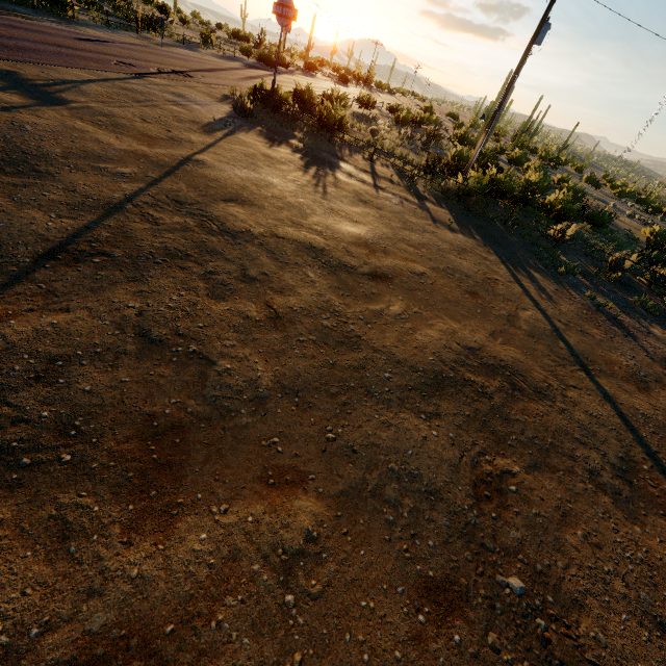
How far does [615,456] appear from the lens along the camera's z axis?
5.69 metres

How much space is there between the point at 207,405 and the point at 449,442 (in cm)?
336

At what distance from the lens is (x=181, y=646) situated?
8.30 feet

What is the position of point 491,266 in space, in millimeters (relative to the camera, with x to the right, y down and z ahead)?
(5242, -2183, 11000)

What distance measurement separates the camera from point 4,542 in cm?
267

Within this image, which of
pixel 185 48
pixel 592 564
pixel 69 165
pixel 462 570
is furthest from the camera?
pixel 185 48

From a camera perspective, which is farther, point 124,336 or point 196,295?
point 196,295

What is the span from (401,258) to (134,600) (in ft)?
27.8

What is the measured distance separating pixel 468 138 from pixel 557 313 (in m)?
35.9

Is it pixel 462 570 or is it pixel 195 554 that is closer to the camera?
pixel 195 554

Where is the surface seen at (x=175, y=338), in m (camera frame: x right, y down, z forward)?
(-2.22, 0.08, 4.70)

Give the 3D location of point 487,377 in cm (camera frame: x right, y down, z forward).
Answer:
(290, 83, 625)

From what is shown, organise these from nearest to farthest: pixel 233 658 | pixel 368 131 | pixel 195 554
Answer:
pixel 233 658, pixel 195 554, pixel 368 131

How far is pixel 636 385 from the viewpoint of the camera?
7.91 metres

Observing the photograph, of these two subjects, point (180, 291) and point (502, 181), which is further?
point (502, 181)

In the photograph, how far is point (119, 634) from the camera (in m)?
2.48

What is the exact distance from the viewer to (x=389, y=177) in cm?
1595

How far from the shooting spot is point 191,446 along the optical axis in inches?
146

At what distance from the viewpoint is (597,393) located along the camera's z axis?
7.03 metres

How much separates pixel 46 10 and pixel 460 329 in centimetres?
3174

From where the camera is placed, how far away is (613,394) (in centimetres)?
720

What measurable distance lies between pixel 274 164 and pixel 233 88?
36.4 ft

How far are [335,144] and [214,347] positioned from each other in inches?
627
